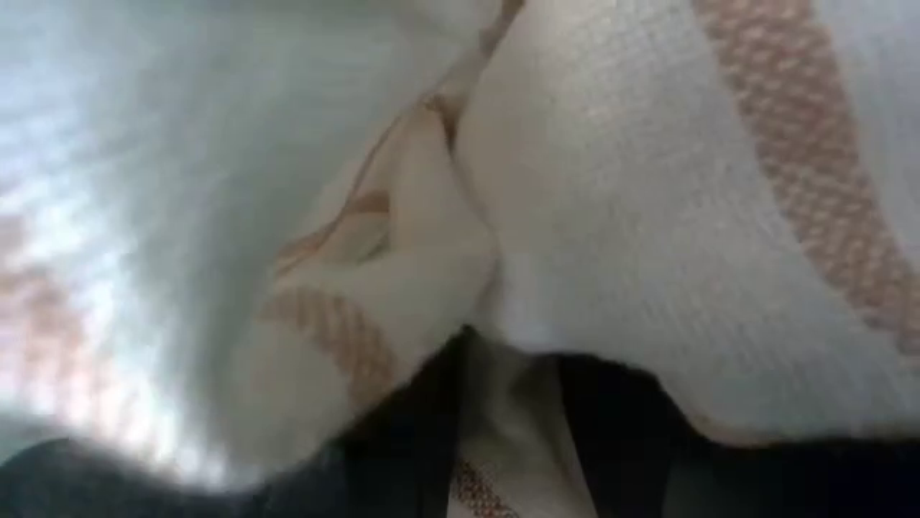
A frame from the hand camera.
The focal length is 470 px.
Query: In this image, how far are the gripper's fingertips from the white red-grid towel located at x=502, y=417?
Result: About 2.0 centimeters.
